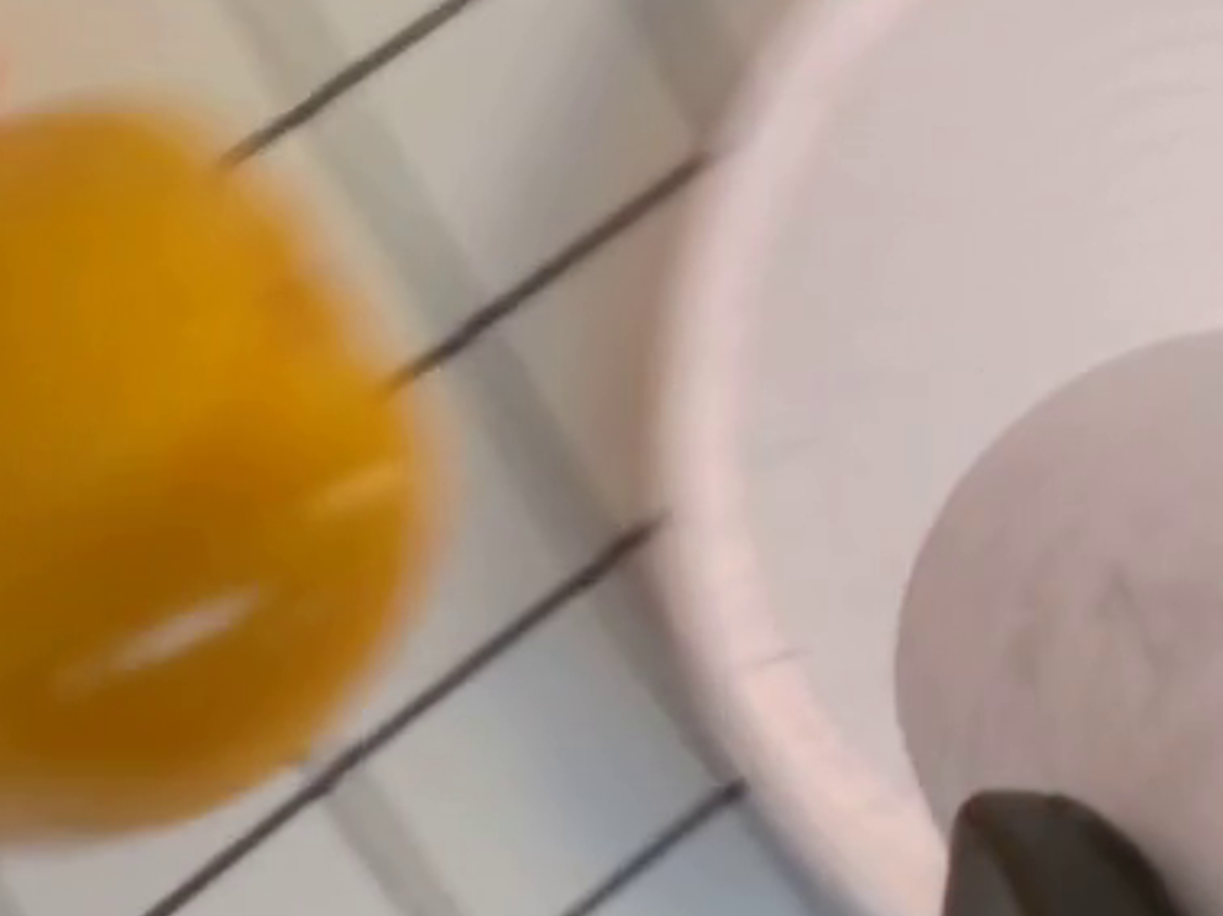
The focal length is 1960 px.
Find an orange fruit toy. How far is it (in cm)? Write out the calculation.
Location: (85, 513)
Edge pixels: (12, 124), (102, 831)
Span in pixels = sqrt((102 - 12)^2 + (831 - 124)^2) = 713 px
Real span: about 8.3 cm
Distance from the camera = focal length * real span / span in pixels = 1960 * 8.3 / 713 = 22.8 cm
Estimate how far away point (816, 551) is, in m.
0.319
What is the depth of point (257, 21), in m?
0.310
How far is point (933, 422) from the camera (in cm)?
32.4
